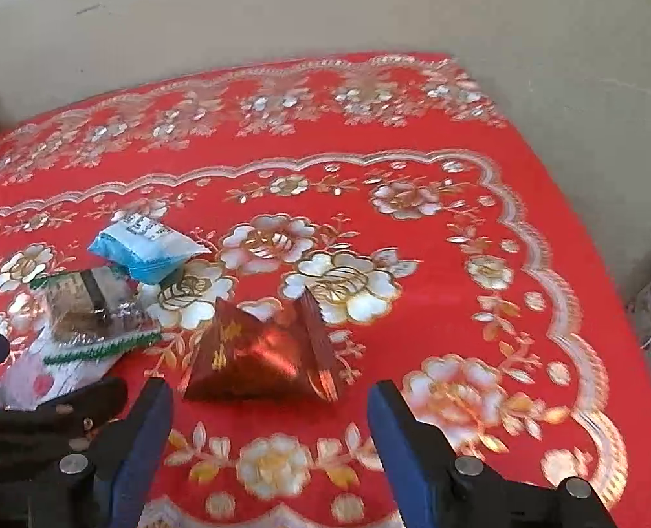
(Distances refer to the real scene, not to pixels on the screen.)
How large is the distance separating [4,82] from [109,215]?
21.91 inches

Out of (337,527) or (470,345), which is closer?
(337,527)

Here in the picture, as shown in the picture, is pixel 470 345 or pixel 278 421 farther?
pixel 470 345

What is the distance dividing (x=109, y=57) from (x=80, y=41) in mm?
64

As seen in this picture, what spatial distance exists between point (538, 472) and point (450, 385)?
0.059m

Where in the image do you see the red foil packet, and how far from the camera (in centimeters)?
(268, 356), 15.6 centimeters

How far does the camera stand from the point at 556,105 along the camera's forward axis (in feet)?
1.813

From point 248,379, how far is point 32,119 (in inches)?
27.95

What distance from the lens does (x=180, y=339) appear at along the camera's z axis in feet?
0.652

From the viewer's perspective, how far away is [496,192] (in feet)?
0.889

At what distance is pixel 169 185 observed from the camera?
310 millimetres

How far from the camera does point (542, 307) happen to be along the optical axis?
19.7cm

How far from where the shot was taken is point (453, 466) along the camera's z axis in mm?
76

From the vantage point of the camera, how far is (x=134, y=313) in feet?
0.648

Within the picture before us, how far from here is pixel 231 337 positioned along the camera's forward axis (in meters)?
0.163

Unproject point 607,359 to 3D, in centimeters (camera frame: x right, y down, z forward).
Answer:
(15.3, 4.6, 16.9)

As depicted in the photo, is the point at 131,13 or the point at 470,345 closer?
the point at 470,345

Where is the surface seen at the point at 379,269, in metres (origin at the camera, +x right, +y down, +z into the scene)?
(0.031, 0.003, 0.226)
